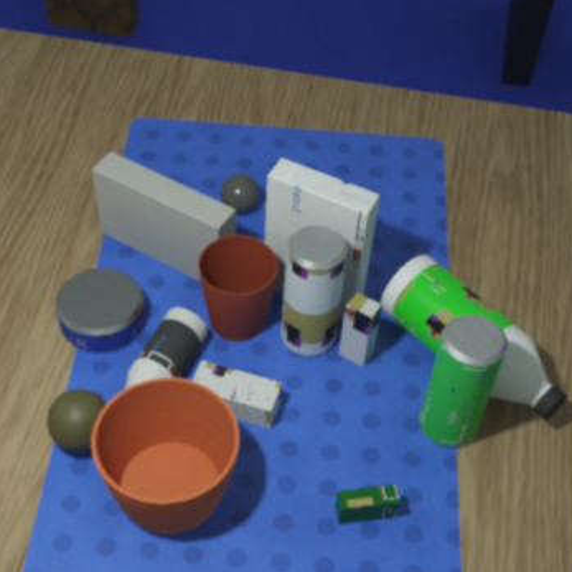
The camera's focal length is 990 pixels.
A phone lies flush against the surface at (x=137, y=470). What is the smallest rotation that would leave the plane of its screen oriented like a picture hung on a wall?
About 89 degrees.
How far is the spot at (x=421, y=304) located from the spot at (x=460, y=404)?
About 12.5 centimeters.
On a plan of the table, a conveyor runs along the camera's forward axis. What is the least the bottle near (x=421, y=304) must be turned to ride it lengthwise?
About 44 degrees.
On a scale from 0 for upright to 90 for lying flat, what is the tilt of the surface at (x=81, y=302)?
About 90 degrees.
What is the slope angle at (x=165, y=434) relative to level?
About 75 degrees.
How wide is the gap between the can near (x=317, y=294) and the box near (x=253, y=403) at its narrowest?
About 5.5 centimeters.
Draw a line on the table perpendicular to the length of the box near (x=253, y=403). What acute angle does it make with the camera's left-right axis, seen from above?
About 76 degrees.
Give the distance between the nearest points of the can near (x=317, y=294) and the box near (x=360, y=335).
About 0.9 centimeters.
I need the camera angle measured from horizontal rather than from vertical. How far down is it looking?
About 49 degrees.
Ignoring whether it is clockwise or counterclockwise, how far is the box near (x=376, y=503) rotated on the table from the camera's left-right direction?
About 9 degrees.
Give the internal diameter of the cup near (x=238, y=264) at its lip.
About 7.2 centimeters.
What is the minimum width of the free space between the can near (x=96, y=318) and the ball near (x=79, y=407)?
About 6.6 centimeters.
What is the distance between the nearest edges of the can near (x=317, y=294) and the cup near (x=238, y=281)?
About 0.9 centimeters.
